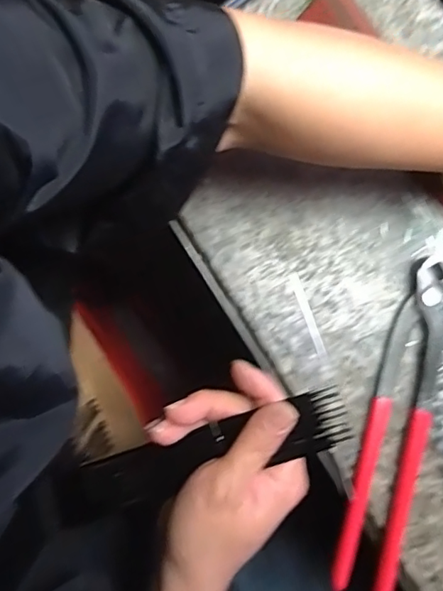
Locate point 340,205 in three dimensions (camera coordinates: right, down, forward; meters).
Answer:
(0.083, -0.063, 0.342)

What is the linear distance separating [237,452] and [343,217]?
6.26 inches

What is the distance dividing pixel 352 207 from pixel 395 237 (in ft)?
0.117

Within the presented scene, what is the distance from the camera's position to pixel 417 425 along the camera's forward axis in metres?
0.335

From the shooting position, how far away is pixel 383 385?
33.2 centimetres

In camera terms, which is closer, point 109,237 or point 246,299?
point 109,237

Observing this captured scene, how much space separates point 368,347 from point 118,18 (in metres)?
0.250

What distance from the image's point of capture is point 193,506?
0.304 meters

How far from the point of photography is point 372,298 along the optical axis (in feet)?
1.122

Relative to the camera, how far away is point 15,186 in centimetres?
18.6

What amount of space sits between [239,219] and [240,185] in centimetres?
2.4

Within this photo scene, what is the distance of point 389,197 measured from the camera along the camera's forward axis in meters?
0.343

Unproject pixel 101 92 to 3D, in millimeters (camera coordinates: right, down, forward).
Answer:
(-43, -74, 179)

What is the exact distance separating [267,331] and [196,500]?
101mm

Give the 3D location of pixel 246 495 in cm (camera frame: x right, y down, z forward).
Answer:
(1.6, 10.0, 29.9)

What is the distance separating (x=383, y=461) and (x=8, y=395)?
22.1 cm

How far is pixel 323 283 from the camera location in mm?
343

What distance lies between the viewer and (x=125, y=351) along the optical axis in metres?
0.676

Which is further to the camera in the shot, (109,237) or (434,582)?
(434,582)

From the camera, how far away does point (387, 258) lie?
34.2 centimetres
